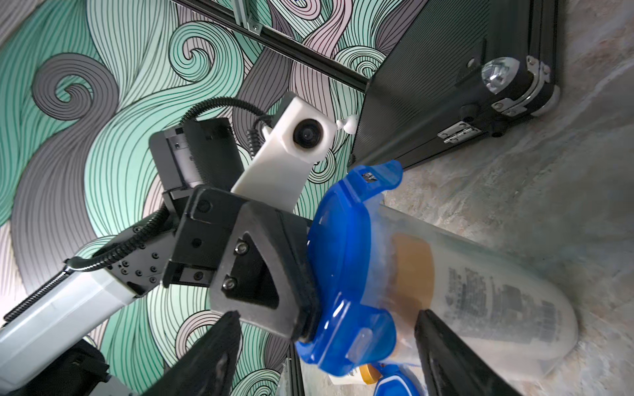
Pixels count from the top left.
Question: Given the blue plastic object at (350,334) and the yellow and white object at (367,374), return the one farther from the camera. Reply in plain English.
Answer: The yellow and white object is further.

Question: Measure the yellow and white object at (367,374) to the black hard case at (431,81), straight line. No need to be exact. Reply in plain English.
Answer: About 0.31 m, straight-line.

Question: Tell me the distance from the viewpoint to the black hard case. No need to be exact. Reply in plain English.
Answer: 0.23 m or so.

